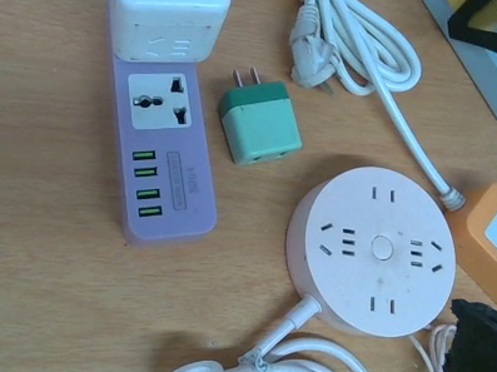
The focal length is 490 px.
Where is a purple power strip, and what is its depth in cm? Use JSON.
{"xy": [167, 174], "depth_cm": 26.9}
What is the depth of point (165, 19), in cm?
24.1
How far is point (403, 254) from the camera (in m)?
0.29
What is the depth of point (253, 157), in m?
0.30
